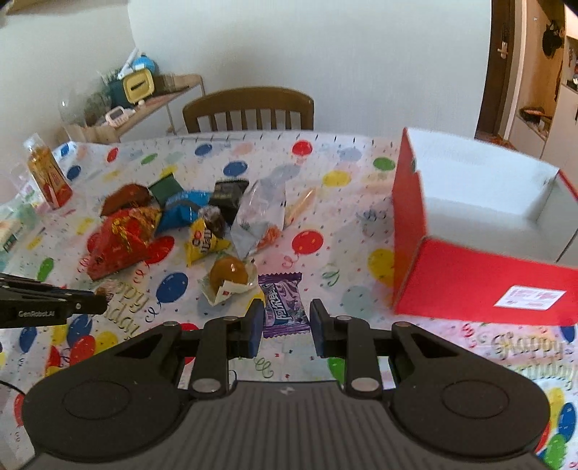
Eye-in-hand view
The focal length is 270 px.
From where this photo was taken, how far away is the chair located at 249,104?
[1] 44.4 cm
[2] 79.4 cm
[2]
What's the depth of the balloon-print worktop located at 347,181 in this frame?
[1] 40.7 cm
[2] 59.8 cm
[1]
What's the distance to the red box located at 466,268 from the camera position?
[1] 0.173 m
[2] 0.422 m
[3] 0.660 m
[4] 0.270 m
[1]
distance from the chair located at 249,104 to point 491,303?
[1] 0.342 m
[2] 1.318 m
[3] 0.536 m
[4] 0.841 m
[4]
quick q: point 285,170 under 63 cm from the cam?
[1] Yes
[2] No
[1]
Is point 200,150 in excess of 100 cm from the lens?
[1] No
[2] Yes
[1]
